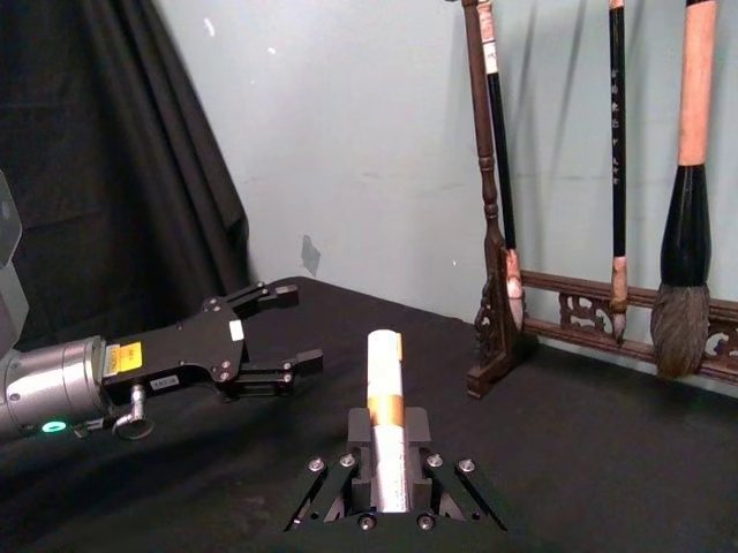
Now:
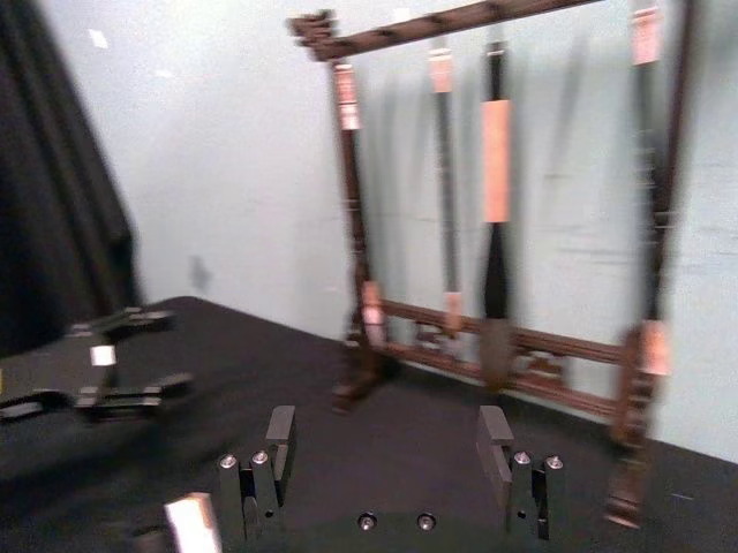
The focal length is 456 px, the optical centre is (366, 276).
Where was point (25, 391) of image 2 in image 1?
[166, 364]
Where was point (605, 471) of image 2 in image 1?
out of view
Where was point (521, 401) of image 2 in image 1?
[699, 389]
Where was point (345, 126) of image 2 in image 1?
[488, 69]
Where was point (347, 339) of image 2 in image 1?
[480, 315]
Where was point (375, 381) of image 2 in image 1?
[510, 363]
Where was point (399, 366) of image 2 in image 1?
[537, 347]
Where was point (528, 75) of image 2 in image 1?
out of view
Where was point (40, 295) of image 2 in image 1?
[166, 278]
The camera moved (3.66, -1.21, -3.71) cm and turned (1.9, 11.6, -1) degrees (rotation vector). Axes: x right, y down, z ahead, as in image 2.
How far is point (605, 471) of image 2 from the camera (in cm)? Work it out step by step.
Match in image 1: out of view, so can't triangulate
Depth by eye ≈ 34.6 cm
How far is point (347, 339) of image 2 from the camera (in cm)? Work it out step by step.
Match in image 1: (480, 315)
Lens distortion: small
With the camera's turn undone = (480, 315) rotated by (-1.9, -11.6, 1) degrees = (385, 330)
Shift in x = 385 − 347 = 38 px
Pixels from centre = 385 − 366 = 19 px
Depth = (focal length × move right − pixels from centre × move ahead) / shift = (456 × 3.66 − 19 × (-3.71)) / 38 = (1668.96 − (-70.49)) / 38 = 1739.45 / 38 = 45.8 cm
